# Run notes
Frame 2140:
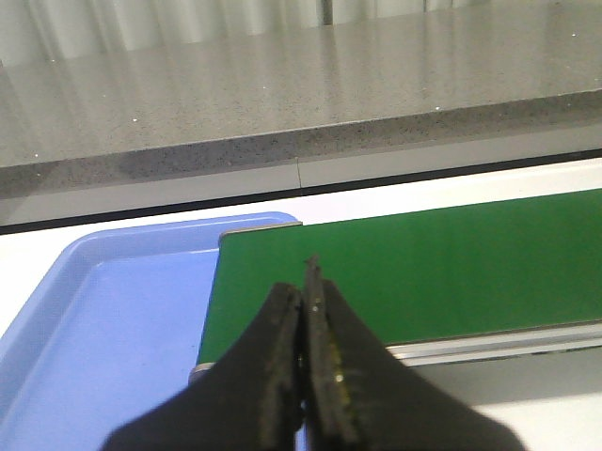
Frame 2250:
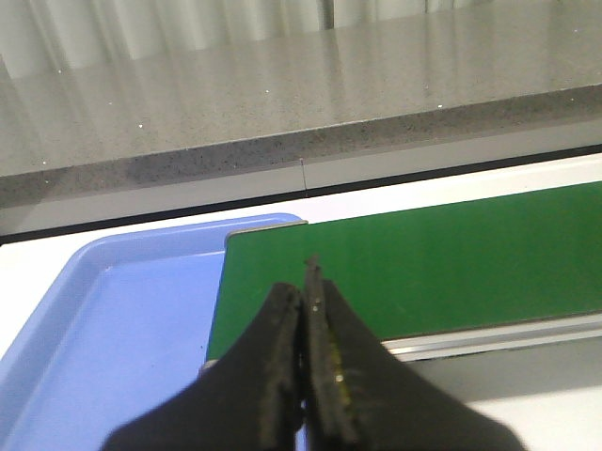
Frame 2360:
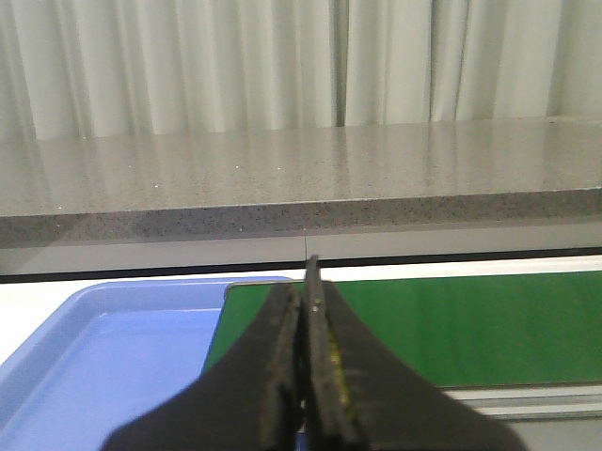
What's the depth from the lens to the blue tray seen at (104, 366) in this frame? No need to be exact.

Approximately 18 inches

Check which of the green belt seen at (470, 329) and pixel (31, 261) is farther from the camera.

Pixel (31, 261)

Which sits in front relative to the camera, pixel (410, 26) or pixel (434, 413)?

Pixel (434, 413)

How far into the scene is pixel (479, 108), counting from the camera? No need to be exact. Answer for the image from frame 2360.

Approximately 43 inches

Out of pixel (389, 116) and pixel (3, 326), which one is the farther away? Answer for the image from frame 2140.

Pixel (389, 116)

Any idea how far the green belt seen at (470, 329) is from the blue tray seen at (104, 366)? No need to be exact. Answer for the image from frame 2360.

Approximately 13 inches

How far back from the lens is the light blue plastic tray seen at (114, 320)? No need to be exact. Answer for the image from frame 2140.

Approximately 18 inches

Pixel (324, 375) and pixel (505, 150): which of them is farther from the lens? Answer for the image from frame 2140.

Pixel (505, 150)

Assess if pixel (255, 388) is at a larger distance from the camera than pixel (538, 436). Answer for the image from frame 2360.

No

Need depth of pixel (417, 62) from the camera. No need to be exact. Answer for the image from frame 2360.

Approximately 41 inches

